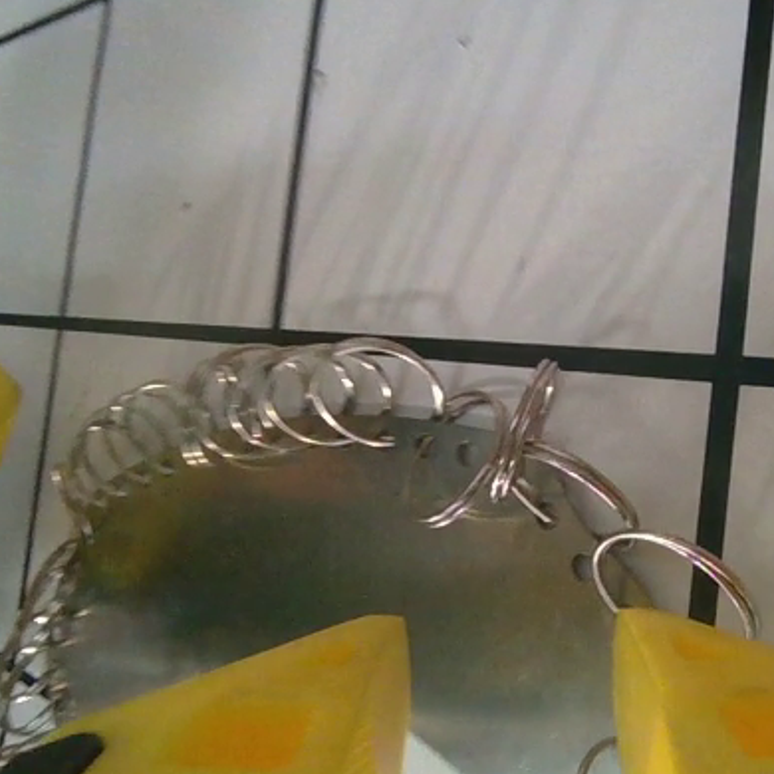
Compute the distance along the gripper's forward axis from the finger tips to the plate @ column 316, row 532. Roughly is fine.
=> 0.05 metres
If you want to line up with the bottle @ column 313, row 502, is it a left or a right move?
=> not in frame
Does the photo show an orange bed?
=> no
